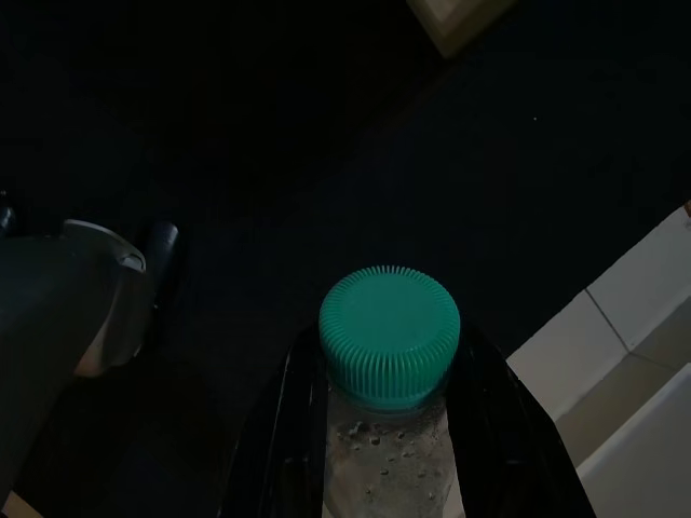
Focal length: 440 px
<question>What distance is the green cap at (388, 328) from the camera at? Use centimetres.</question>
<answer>8.2</answer>
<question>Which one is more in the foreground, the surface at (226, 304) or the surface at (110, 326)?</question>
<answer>surface at (110, 326)</answer>
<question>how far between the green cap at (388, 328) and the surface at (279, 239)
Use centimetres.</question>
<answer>50.2</answer>
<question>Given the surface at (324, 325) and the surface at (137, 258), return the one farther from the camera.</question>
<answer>surface at (137, 258)</answer>
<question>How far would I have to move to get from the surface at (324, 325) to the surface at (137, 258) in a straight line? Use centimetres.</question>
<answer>26.5</answer>
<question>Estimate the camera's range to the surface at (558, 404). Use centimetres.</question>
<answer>65.2</answer>
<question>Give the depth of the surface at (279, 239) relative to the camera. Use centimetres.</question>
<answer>57.3</answer>
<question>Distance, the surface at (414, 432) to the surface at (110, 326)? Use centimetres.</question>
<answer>24.1</answer>
